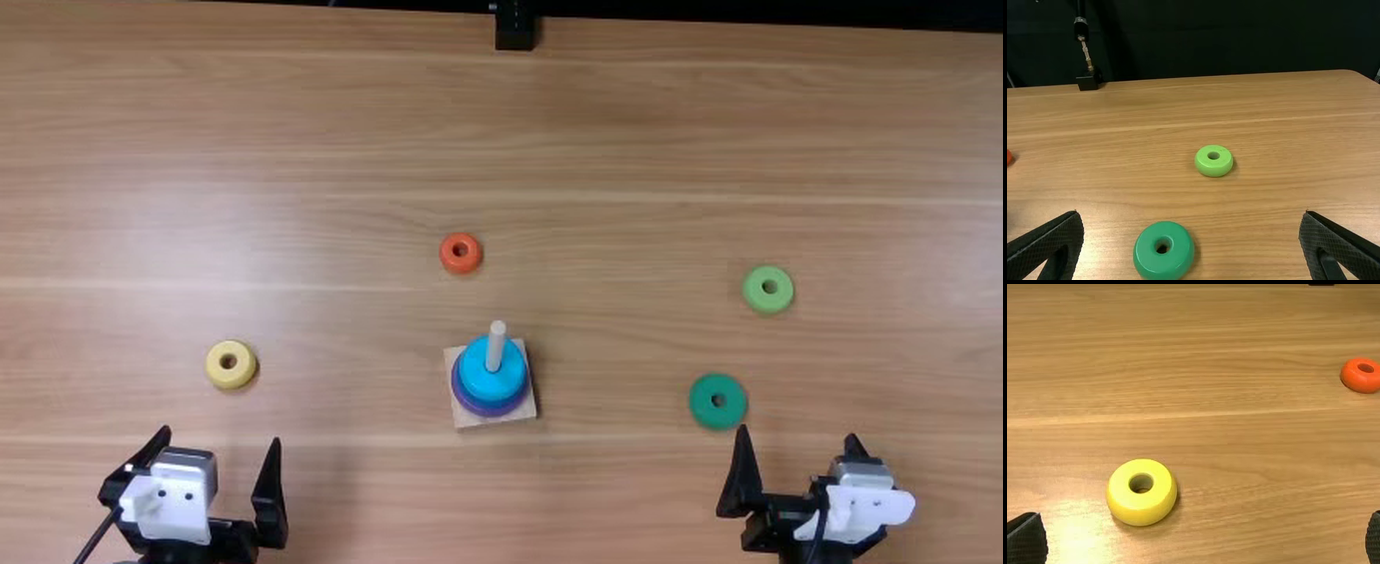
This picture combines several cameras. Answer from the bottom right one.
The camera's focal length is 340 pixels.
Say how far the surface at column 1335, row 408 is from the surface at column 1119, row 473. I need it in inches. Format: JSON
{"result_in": 8}
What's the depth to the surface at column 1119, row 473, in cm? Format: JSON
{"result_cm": 24}
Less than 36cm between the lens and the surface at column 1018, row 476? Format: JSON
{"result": true}
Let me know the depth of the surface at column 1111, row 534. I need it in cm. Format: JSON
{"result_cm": 23}
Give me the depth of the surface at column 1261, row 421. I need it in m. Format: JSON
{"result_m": 0.31}
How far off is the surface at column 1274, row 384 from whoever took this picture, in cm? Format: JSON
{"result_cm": 35}
